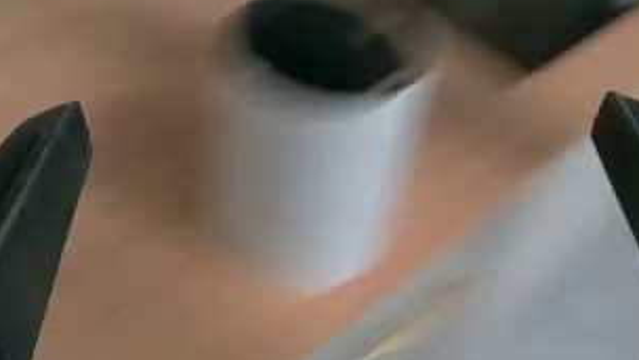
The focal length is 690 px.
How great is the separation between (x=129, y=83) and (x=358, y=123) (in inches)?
15.07

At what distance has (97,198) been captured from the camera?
614 mm

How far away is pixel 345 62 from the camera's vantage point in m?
0.514

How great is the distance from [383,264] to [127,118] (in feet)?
0.975

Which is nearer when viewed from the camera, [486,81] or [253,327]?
[253,327]

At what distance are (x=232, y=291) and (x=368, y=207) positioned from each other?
0.141m

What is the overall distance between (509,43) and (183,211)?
0.455 meters

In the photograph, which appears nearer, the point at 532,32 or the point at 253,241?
the point at 253,241

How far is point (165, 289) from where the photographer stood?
1.841 ft

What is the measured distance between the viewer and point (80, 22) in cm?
78.9

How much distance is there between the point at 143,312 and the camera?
544mm

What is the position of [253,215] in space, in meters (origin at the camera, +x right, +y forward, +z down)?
(-0.047, 0.486, 0.025)

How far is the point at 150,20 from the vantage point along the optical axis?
817mm

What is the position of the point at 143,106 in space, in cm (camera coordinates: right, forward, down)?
(-18.4, 70.9, -7.7)

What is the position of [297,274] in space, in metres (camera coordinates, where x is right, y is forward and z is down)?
(-0.017, 0.535, 0.073)

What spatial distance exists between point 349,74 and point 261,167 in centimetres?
11.1

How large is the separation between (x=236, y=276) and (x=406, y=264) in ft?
0.508

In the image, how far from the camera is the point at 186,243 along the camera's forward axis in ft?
1.960

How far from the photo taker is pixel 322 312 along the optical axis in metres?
0.577

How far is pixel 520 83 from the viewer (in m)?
0.822

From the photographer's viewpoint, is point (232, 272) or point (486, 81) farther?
point (486, 81)
